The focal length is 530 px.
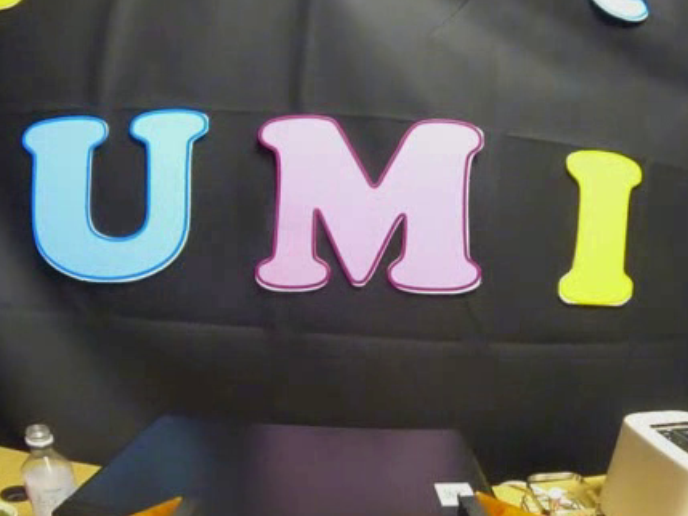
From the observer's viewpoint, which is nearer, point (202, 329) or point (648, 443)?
point (648, 443)

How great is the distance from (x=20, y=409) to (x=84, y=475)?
6.96 inches

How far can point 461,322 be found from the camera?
0.850m

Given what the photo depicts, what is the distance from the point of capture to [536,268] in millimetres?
862

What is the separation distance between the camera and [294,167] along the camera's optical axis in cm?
83.5

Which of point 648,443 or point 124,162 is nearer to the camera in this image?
point 648,443

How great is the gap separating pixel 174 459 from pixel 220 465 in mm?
43

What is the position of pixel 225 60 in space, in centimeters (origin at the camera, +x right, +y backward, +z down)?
(-19.8, -82.0, -38.9)

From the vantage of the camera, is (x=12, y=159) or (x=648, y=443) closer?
(x=648, y=443)

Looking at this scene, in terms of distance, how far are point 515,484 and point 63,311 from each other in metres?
0.795

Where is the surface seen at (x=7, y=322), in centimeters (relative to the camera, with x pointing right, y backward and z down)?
(-56.7, -75.0, 11.7)

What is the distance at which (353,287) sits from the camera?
840 millimetres

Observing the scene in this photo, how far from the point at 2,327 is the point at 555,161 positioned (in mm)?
1014

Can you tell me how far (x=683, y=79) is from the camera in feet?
2.951

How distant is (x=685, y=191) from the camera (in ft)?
2.927

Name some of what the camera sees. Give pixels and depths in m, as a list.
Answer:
- toaster (683,486): 0.420 m
- bottle (45,478): 0.415 m

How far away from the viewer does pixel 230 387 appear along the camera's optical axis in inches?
31.98

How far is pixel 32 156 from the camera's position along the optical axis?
782 mm
